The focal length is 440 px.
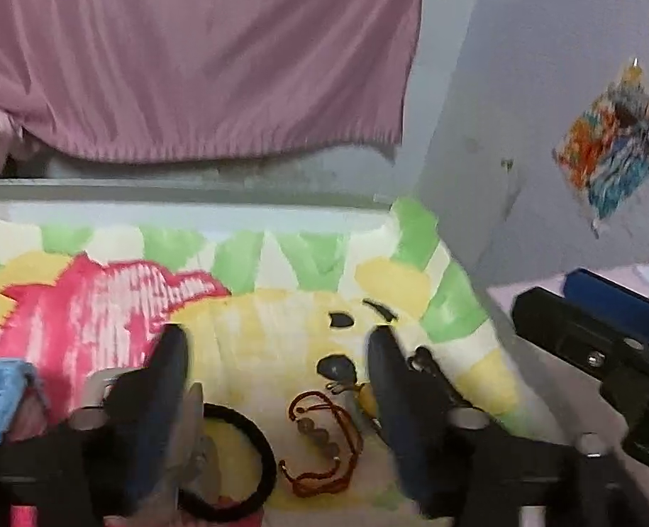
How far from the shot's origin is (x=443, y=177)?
4.929 feet

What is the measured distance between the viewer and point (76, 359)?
187 millimetres

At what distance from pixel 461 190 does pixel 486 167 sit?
0.138m

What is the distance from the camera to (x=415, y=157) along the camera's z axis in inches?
61.55

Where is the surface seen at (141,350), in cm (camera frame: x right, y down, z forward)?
(-9.2, 4.6, 20.5)

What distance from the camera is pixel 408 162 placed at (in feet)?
5.145

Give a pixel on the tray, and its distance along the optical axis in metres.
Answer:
(172, 203), 0.290 metres

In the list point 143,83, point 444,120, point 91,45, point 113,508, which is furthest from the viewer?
point 444,120

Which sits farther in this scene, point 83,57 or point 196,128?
point 196,128

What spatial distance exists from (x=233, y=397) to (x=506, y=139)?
1273 mm

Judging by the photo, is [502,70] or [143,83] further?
[502,70]

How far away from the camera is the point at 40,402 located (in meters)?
0.141

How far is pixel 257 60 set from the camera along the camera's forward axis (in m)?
1.136

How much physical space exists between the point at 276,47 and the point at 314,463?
1185mm

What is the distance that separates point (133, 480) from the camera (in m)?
0.067

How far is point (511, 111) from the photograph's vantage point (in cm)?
119.3

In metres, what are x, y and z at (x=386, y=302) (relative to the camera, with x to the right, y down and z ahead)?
(0.042, 0.026, 0.292)

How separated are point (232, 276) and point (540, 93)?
3.824 ft

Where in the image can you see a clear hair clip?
[199,446]
